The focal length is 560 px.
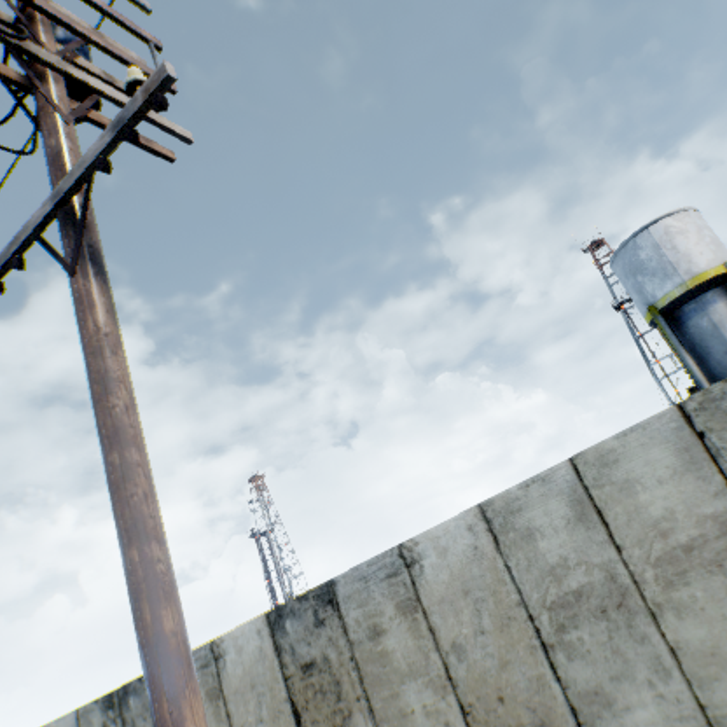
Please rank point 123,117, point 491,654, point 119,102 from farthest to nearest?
point 491,654
point 119,102
point 123,117

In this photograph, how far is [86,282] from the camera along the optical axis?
11.4 ft

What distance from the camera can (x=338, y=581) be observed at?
743cm

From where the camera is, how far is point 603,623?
5451 millimetres

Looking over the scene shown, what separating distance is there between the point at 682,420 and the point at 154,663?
491cm

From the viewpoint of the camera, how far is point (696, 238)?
21017 mm

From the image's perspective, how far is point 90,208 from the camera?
3786 millimetres

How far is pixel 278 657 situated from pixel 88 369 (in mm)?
6075

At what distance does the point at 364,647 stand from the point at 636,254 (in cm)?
2048

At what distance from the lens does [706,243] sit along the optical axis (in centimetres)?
2092

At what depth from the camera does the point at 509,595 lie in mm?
6057

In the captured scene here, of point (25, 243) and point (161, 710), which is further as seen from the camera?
point (25, 243)

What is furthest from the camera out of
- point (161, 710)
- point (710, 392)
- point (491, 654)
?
point (491, 654)

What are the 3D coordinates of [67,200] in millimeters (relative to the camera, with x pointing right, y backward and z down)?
(-1836, -3676, -1026)

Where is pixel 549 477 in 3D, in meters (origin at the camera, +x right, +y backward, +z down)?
(2.05, -5.96, 1.25)

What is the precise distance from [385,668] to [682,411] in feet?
15.1

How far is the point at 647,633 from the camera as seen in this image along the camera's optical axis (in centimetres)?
521

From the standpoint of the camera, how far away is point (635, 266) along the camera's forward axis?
73.0 ft

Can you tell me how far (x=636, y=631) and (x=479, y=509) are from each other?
6.43 ft

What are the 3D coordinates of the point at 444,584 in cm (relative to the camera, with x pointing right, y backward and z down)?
(98, -653, 259)

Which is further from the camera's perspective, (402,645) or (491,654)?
(402,645)

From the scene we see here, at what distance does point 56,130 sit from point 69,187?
0.69 m

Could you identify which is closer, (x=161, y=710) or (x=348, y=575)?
(x=161, y=710)
